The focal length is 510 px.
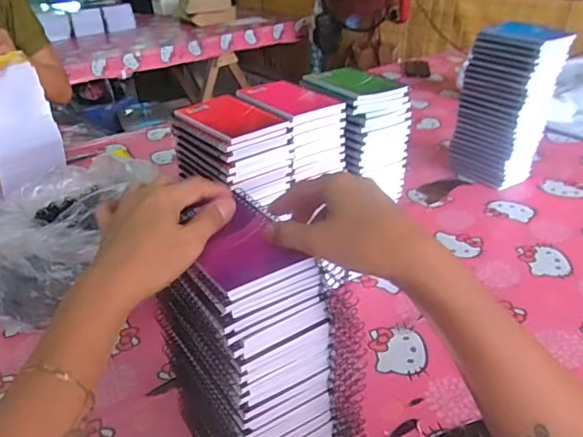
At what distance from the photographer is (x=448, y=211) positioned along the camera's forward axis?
975 mm

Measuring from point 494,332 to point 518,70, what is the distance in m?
0.735

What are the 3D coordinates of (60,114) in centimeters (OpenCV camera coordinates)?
(-119.7, -54.1, 259.1)

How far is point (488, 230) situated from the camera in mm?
909

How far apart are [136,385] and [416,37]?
205.4 centimetres

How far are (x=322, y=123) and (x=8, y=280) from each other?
0.499m

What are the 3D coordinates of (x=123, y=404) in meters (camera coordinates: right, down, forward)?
(-0.200, 0.222, 0.600)

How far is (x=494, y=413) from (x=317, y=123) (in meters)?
0.396

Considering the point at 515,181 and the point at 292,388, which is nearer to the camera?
the point at 292,388

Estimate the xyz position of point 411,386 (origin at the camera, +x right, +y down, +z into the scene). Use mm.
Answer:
(141, 199, 621)

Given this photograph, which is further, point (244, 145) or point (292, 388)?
point (244, 145)

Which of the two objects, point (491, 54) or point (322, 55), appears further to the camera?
point (322, 55)

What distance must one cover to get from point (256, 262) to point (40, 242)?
0.399 m

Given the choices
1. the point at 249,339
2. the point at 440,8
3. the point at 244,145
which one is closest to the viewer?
the point at 249,339

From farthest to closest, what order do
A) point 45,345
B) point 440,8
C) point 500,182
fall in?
point 440,8
point 500,182
point 45,345

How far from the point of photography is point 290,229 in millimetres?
380

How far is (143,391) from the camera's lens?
0.618 metres

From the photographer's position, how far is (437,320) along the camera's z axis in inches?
13.49

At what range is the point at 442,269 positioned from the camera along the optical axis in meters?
0.331

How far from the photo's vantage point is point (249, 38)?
262.7 cm

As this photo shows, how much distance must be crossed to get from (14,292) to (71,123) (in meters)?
2.033

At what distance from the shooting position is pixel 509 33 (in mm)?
915

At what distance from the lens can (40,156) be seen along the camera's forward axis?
100.3cm
